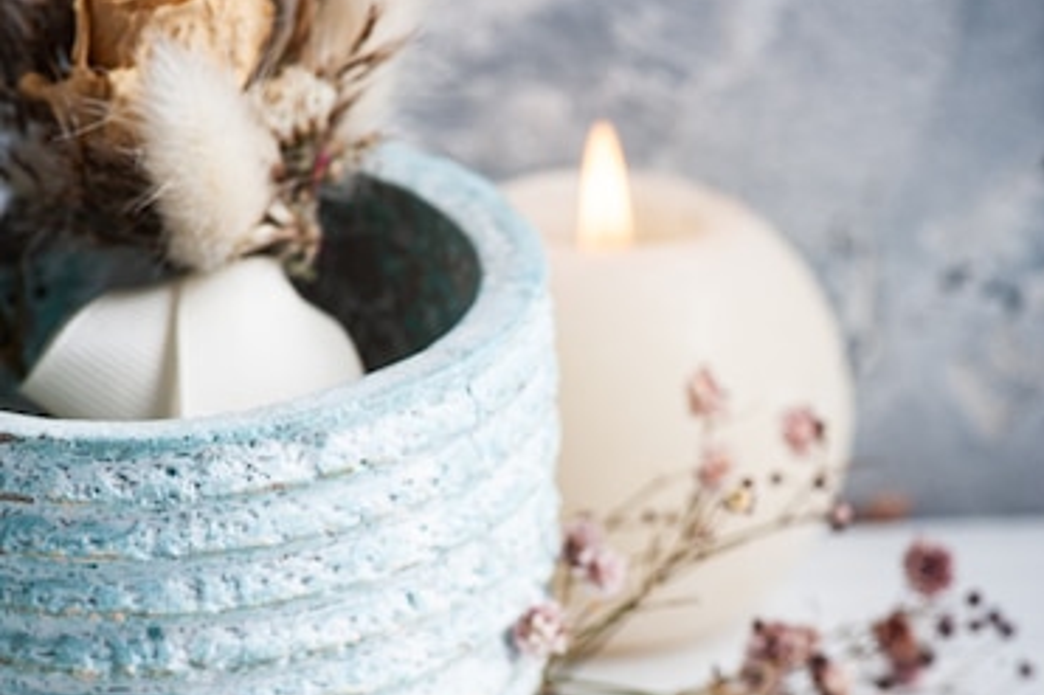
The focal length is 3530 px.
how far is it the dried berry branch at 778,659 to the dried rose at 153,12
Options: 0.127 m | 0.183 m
0.127 m
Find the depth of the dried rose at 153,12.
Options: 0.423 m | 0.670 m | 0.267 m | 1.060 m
0.423 m
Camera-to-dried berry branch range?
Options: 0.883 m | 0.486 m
0.486 m
